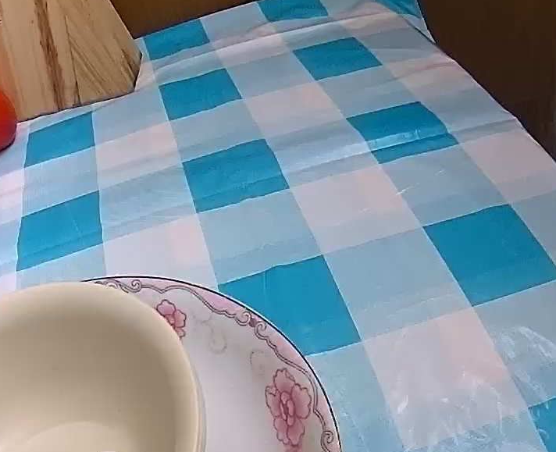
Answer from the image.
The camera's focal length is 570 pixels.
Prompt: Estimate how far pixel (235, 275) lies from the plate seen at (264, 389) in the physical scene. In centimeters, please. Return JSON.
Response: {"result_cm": 10.3}

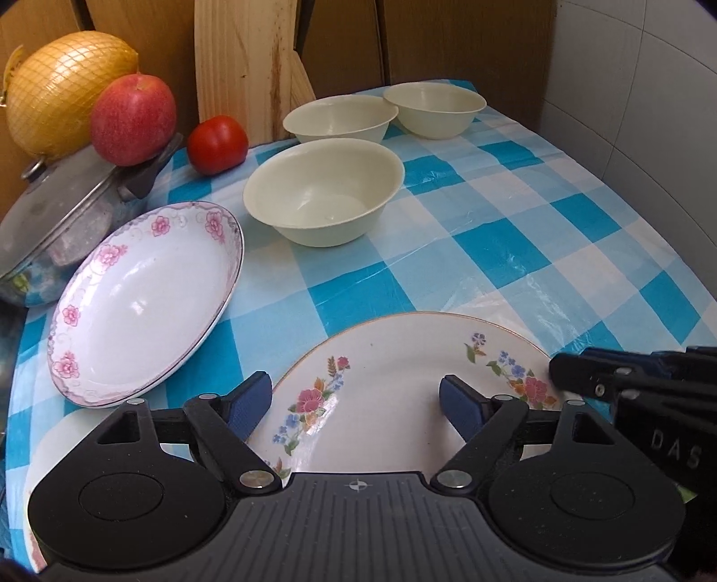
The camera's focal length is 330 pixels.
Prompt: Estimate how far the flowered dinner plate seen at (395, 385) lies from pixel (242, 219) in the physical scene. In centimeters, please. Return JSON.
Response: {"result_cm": 20.4}

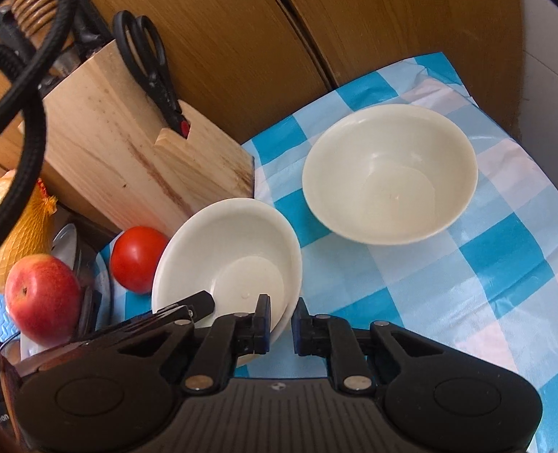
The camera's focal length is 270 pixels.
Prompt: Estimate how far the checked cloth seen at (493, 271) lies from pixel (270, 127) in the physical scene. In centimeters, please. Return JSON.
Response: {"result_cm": 26.9}

